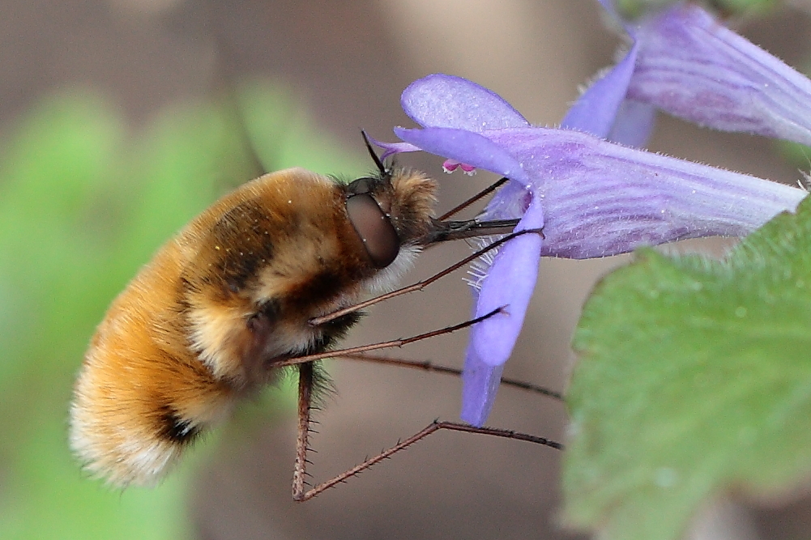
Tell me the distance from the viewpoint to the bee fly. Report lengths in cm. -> 3.2
